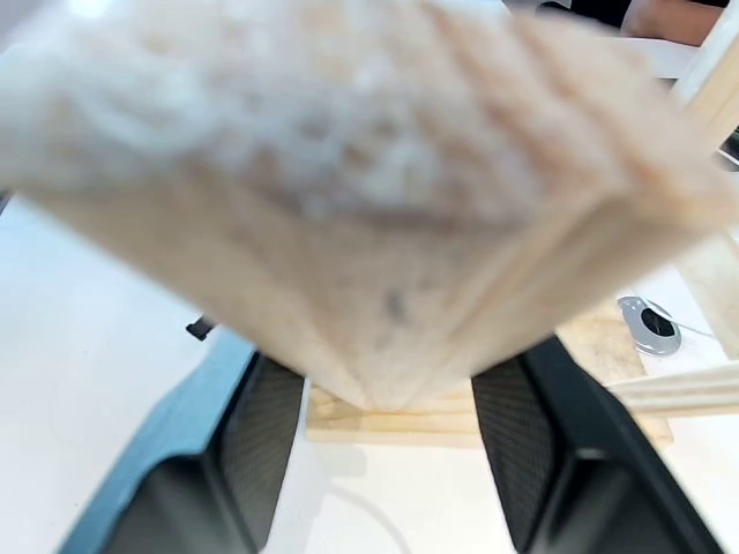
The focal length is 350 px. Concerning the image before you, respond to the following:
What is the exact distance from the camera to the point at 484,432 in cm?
8.6

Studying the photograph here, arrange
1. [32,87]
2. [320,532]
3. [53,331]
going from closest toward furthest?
[32,87]
[320,532]
[53,331]

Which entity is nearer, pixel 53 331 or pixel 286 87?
pixel 286 87

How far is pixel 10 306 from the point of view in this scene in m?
0.264

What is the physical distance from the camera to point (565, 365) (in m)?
0.067

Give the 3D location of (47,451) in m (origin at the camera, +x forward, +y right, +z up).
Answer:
(0.214, -0.202, -0.098)

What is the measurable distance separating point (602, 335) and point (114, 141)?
317 millimetres

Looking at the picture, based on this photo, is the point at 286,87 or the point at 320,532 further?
the point at 320,532

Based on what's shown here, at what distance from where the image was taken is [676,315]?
29.8 cm

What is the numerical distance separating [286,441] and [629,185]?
8.2 cm

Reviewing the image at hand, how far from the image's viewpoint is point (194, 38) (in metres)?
0.053

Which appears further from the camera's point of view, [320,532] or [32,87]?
[320,532]

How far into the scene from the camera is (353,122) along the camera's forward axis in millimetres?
51

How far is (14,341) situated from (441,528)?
0.319 meters

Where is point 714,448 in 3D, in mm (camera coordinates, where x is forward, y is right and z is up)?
(239, 236, -107)

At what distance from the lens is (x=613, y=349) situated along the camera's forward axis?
0.271 metres

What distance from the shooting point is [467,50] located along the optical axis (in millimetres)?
57

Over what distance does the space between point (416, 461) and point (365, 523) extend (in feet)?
0.152

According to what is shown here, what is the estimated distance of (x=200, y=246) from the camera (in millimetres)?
53

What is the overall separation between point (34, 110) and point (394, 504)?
23.1 cm

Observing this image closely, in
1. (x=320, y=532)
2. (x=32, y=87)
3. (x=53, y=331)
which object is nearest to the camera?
(x=32, y=87)

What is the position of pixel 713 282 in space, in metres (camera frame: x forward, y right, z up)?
(0.322, 0.314, 0.011)

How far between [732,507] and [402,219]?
12.63 inches
